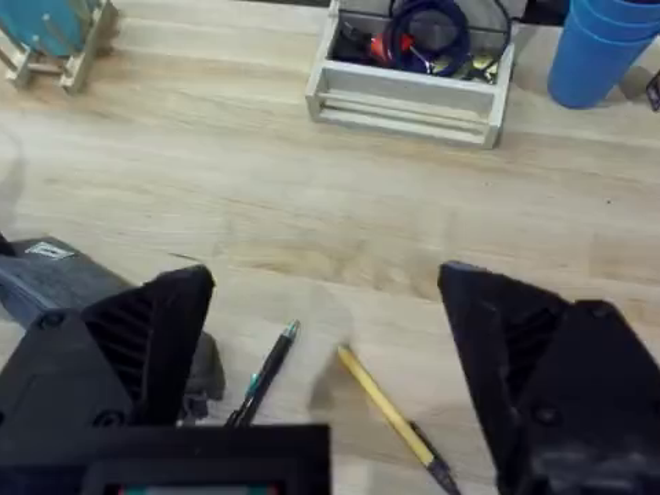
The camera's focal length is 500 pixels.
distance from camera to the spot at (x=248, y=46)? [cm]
Around 55.4 centimeters
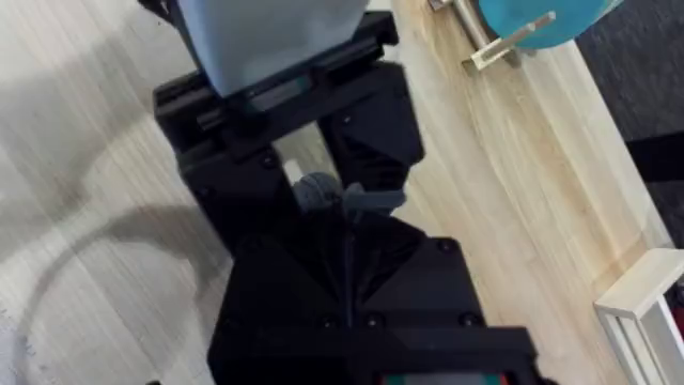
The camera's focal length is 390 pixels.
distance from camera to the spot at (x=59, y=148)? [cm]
Around 24.9 centimeters
